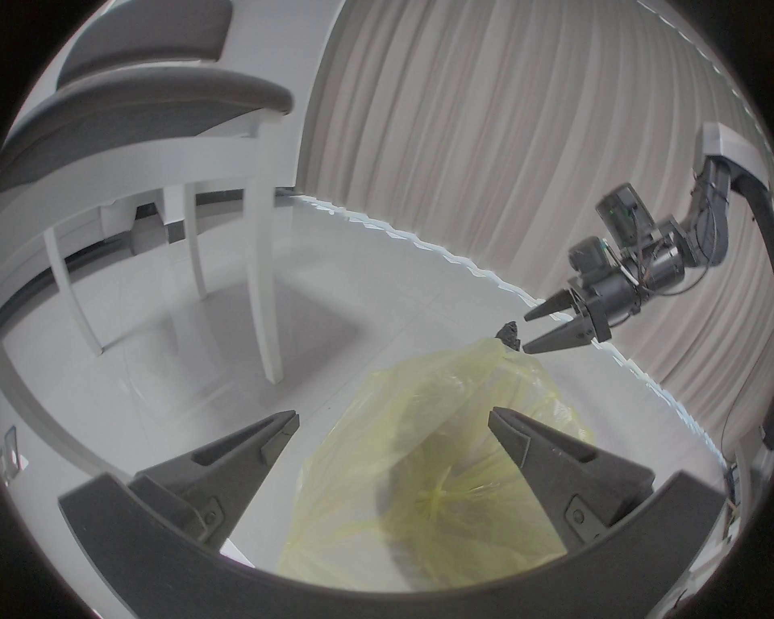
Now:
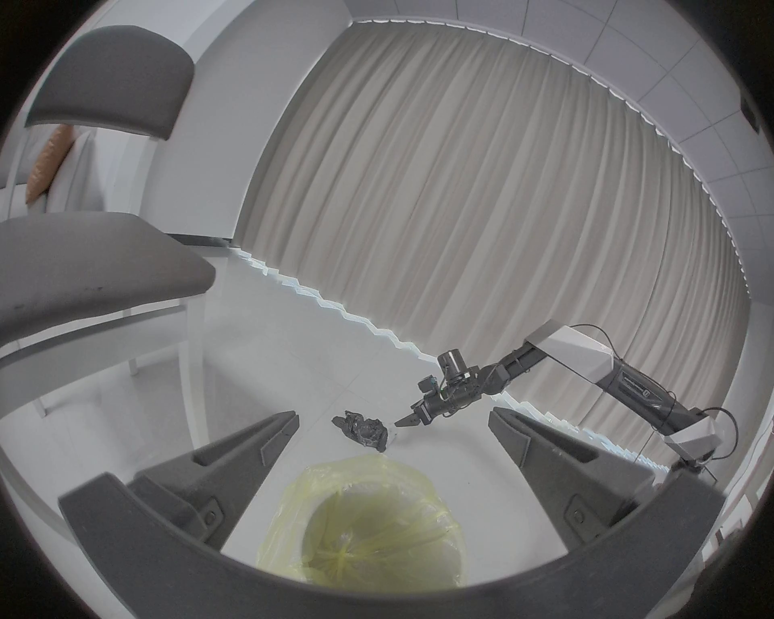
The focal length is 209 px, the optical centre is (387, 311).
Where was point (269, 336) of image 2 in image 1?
[342, 260]
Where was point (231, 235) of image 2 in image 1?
[293, 183]
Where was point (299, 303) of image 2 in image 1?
[370, 234]
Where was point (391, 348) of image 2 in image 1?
[469, 275]
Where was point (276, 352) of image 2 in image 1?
[351, 272]
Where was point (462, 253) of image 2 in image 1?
[543, 169]
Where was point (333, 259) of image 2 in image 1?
[401, 187]
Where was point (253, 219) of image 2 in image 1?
[312, 163]
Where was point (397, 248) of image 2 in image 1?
[470, 167]
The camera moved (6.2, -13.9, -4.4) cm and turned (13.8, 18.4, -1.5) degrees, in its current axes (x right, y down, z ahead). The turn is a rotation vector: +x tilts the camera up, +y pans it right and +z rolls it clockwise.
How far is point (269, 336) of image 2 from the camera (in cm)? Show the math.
Match in image 1: (342, 260)
Lens distortion: too large to triangulate
Estimated depth ≈ 85.6 cm
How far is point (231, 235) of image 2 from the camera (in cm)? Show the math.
Match in image 1: (293, 183)
Lens distortion: too large to triangulate
Estimated depth ≈ 165.9 cm
